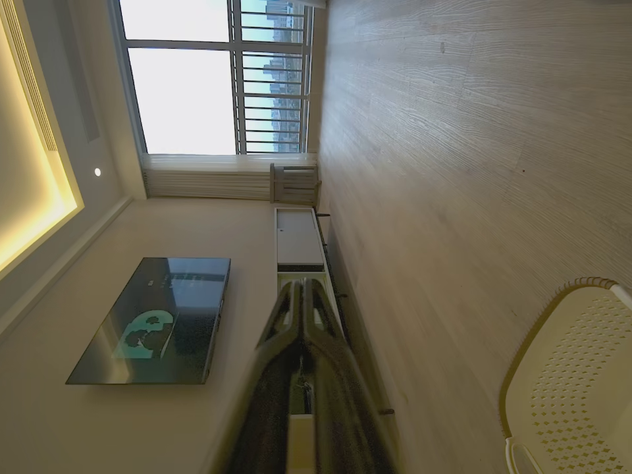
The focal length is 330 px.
**Question:** The surface at 80,282 closer than 20 ft to the lens?
**Answer:** Yes.

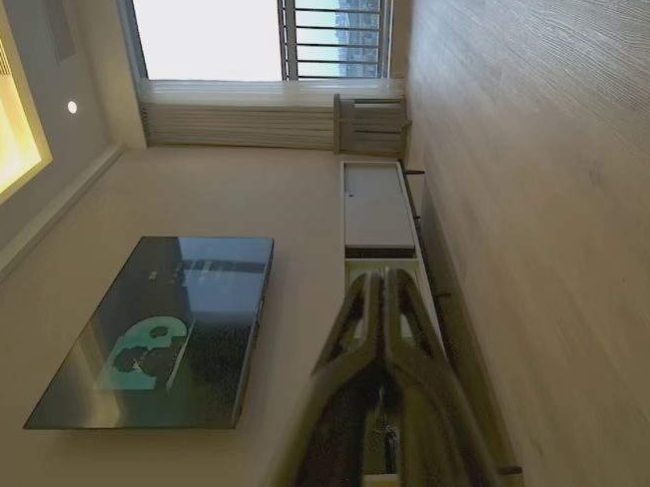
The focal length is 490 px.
**Question:** The surface at 26,292 closer than 5.1 ft to the lens?
**Answer:** No.

